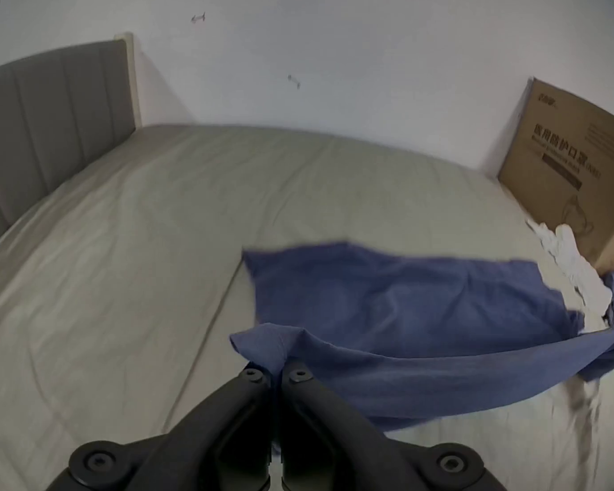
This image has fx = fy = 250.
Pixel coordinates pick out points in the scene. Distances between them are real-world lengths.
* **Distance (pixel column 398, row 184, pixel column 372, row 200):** 14.1 centimetres.
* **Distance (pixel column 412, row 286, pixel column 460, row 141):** 83.4 centimetres.
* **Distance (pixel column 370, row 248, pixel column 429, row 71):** 75.2 centimetres.
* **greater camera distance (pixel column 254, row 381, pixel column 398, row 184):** Pixel column 398, row 184.
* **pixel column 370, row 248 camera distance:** 37.0 centimetres.
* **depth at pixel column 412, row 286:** 31.9 centimetres.
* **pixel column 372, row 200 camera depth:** 49.6 centimetres.
